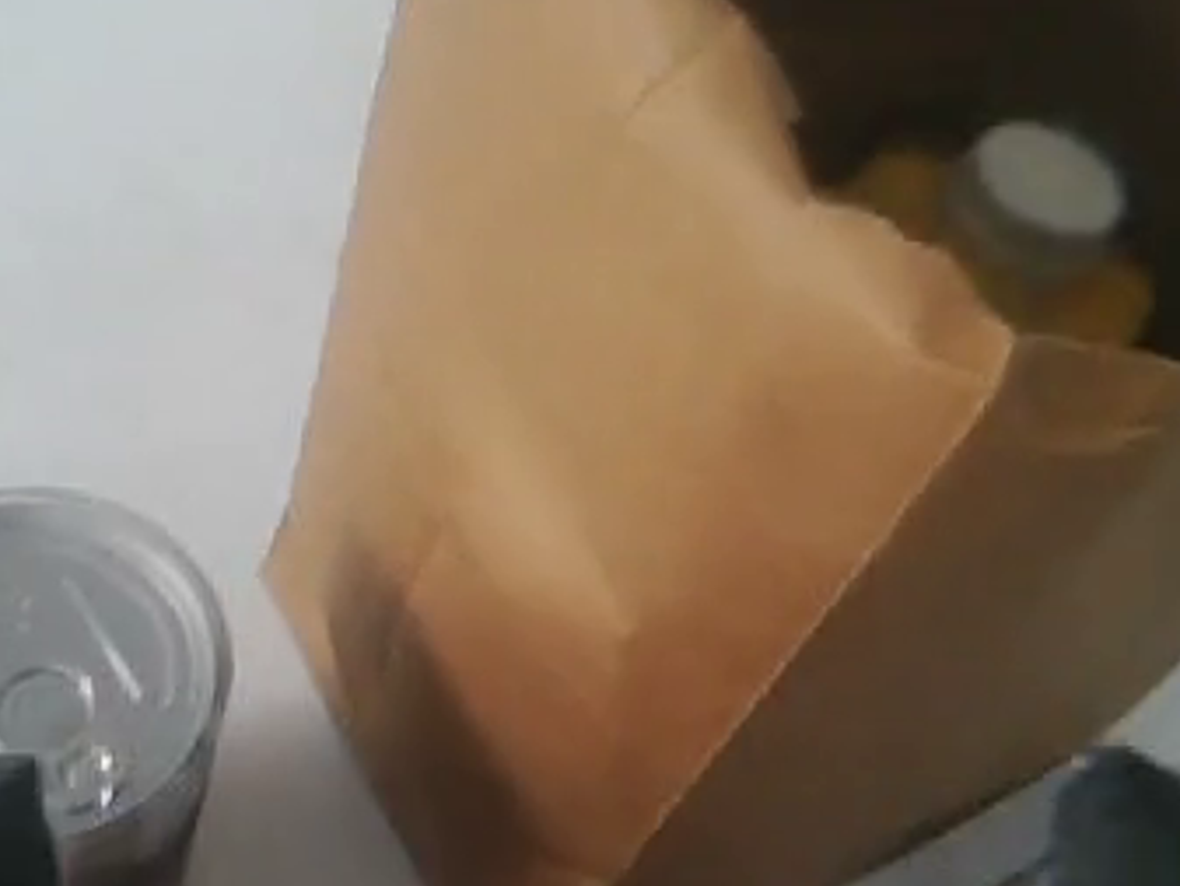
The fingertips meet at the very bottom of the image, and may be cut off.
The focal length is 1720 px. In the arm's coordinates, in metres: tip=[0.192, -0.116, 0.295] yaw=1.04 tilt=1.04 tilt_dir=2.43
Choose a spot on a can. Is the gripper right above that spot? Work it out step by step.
Can: pixel (19, 677)
Spot straight below the gripper: below the picture
Error right in the picture ~ -0.045 m
Error up in the picture ~ 0.104 m
Picture right, in the arm's axes = (cos(yaw), sin(yaw)) = (cos(1.04), sin(1.04)) = (0.506, 0.862)
Picture up, in the arm's axes = (-sin(yaw), cos(yaw)) = (-0.862, 0.506)
Move = error right * picture right + error up * picture up = -0.045 * (0.506, 0.862) + 0.104 * (-0.862, 0.506) = (-0.112, 0.014) m
Goal = tip + move = (0.192, -0.116) + (-0.112, 0.014) = (0.080, -0.102) m
Length of the move = sqrt((-0.112)**2 + 0.014**2) = 0.113 m
Lined up (within 0.02 m)? 0.113 >= 0.02, so no
